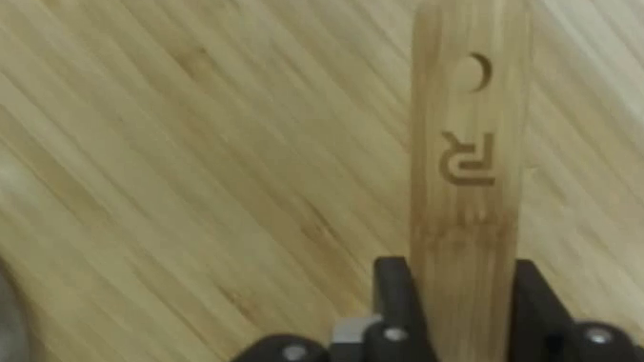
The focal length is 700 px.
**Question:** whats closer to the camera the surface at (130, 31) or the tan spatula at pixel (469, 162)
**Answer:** tan spatula at pixel (469, 162)

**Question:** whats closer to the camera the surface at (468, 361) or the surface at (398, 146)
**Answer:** surface at (468, 361)

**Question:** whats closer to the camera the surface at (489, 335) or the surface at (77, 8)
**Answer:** surface at (489, 335)

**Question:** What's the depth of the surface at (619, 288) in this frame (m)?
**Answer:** 0.203

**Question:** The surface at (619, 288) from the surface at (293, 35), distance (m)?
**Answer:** 0.119

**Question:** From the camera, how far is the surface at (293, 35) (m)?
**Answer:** 0.195

